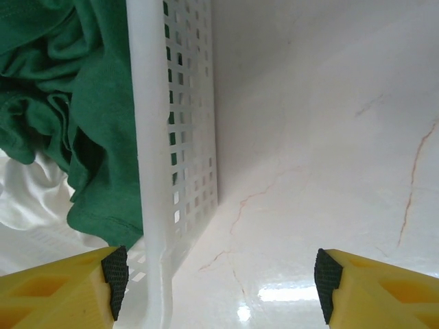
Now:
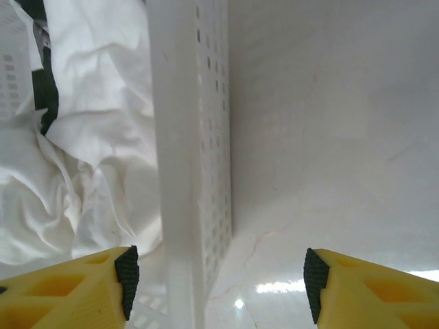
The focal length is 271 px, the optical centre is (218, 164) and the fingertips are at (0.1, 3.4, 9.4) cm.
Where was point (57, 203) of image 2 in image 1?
[57, 172]
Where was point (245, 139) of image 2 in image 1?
[228, 105]
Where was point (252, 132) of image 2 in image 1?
[235, 98]
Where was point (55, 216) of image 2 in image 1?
[55, 183]
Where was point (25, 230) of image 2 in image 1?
[27, 196]
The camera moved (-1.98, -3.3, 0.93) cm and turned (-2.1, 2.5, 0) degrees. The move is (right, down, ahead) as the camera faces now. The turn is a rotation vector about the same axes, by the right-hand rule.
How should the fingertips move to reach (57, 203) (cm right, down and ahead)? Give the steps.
In image 1: (57, 172)
Lens distortion: small
With the camera's turn undone = (57, 172) rotated by (2.1, -2.5, 0) degrees = (41, 162)
Parallax in y = 162 - 203 = -41 px
Pixels from centre = 162 - 164 = -2 px
Depth = (focal length · move down - pixels from centre · move ahead) / parallax = (271 · (-3.3) - (-2) · 0.93) / (-41) = (-894.3 - (-1.86)) / (-41) = -892.44 / (-41) = 21.8 cm
Right of the camera ≈ -13.1 cm
Down from the camera ≈ 3.2 cm
Offset = (right, down, depth) - fingertips = (-13.1, 3.2, 21.8) - (0.1, 3.4, 9.4) = (-13.2, -0.2, 12.4) cm
Between the fingers? no
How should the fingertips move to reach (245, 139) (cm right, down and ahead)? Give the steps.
In image 1: (228, 105)
Lens distortion: small
With the camera's turn undone = (228, 105) rotated by (2.1, -2.5, 0) degrees = (216, 95)
Parallax in y = 95 - 139 = -44 px
Pixels from centre = 95 - 164 = -69 px
Depth = (focal length · move down - pixels from centre · move ahead) / parallax = (271 · (-3.3) - (-69) · 0.93) / (-44) = (-894.3 - (-64.17)) / (-44) = -830.13 / (-44) = 18.9 cm
Right of the camera = (x - centre x) · depth / focal length = (245 - 218) · 18.9 / 271 = 1.9 cm
Down from the camera = (y - centre y) · depth / focal length = (139 - 164) · 18.9 / 271 = -1.7 cm
Offset = (right, down, depth) - fingertips = (1.9, -1.7, 18.9) - (0.1, 3.4, 9.4) = (1.8, -5.1, 9.5) cm
Between the fingers? no
